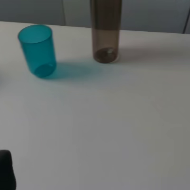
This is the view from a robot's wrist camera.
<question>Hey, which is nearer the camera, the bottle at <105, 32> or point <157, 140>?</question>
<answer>Point <157, 140>.</answer>
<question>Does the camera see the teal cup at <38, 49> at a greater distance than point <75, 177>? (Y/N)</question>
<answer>Y.</answer>
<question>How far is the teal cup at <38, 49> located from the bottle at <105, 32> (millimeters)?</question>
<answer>~147 mm.</answer>
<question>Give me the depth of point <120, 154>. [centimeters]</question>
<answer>~41.1 cm.</answer>
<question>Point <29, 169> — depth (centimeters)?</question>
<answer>~39.8 cm.</answer>
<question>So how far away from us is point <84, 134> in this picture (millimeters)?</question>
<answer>~441 mm.</answer>
